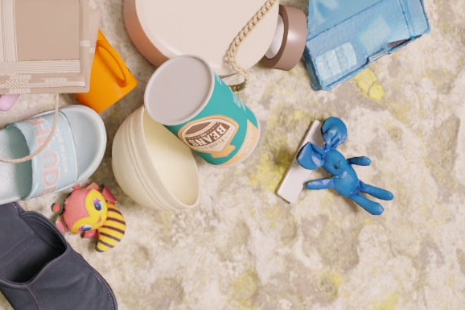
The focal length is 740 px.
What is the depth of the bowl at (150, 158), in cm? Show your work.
Endpoints: (116, 131), (196, 204)
True span ≈ 14.3 cm
Span in the image = √((196 − 116)² + (204 − 131)²) = 108 px
Distance from the camera = focal length × true span ÷ span in the image = 740 × 14.3 ÷ 108 = 98.0 cm
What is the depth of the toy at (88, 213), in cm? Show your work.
Endpoints: (72, 190), (114, 247)
True span ≈ 9.4 cm
Span in the image = √((114 − 72)² + (247 − 190)²) = 71 px
Distance from the camera = focal length × true span ÷ span in the image = 740 × 9.4 ÷ 71 = 98.0 cm
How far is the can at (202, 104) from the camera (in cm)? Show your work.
Endpoints: (154, 71), (253, 150)
True span ≈ 16.8 cm
Span in the image = √((253 − 154)² + (150 − 71)²) = 127 px
Distance from the camera = focal length × true span ÷ span in the image = 740 × 16.8 ÷ 127 = 97.9 cm
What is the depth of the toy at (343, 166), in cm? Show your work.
Endpoints: (322, 125), (383, 211)
True span ≈ 15.9 cm
Span in the image = √((383 − 322)² + (211 − 125)²) = 105 px
Distance from the camera = focal length × true span ÷ span in the image = 740 × 15.9 ÷ 105 = 112.1 cm
